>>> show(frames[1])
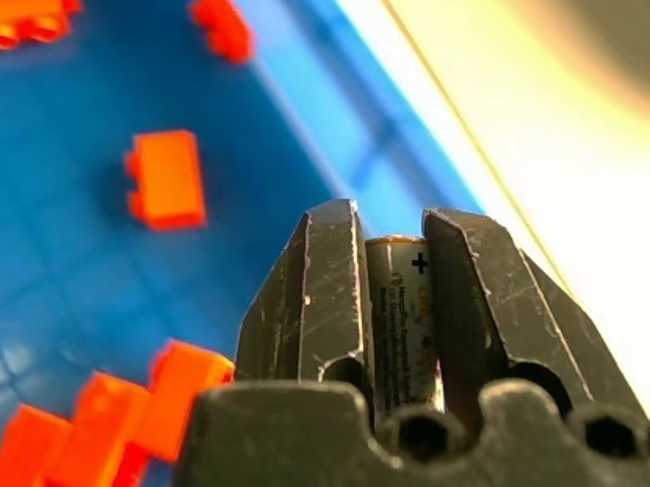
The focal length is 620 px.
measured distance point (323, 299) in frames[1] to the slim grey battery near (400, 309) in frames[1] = 23 millimeters
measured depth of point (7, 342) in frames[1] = 200 millimeters
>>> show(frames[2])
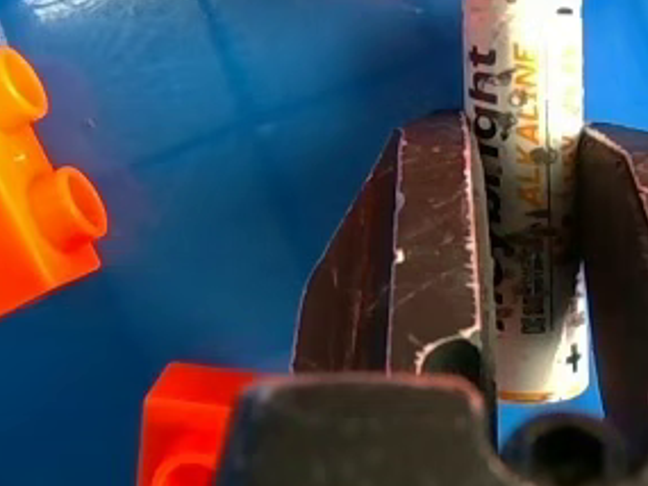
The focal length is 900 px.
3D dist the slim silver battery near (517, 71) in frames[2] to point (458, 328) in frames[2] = 40 millimeters
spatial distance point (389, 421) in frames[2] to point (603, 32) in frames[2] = 69 millimeters
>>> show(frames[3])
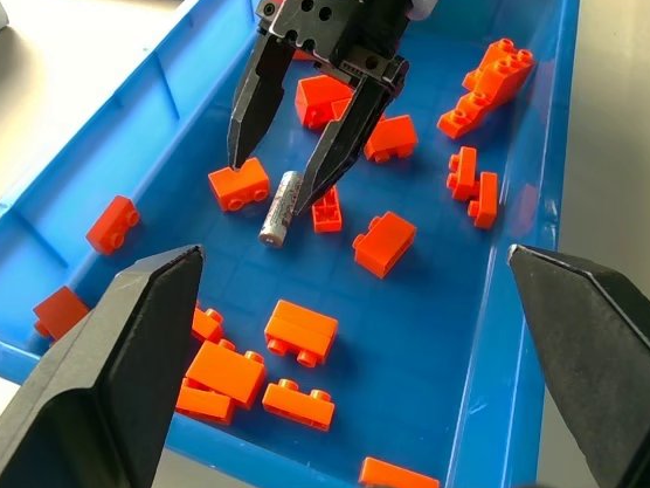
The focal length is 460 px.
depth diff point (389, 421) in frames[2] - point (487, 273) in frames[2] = -23 millimeters
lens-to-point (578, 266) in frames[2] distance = 102 millimeters
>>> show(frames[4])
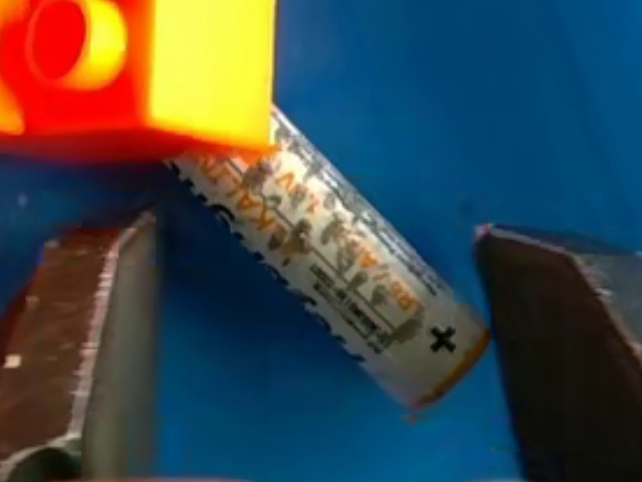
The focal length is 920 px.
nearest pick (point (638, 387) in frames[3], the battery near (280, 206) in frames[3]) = Point (638, 387) in frames[3]
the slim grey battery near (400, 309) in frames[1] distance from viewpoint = 89 millimeters
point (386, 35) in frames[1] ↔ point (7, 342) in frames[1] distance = 190 millimeters
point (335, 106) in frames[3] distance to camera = 279 millimeters
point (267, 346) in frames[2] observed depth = 114 millimeters
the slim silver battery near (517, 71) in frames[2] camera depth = 95 millimeters
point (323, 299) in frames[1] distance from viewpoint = 69 millimeters
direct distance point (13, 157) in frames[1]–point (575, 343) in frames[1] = 211 millimeters
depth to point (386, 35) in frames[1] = 268 millimeters
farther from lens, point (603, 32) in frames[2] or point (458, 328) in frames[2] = Point (603, 32) in frames[2]
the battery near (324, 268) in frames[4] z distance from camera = 105 millimeters
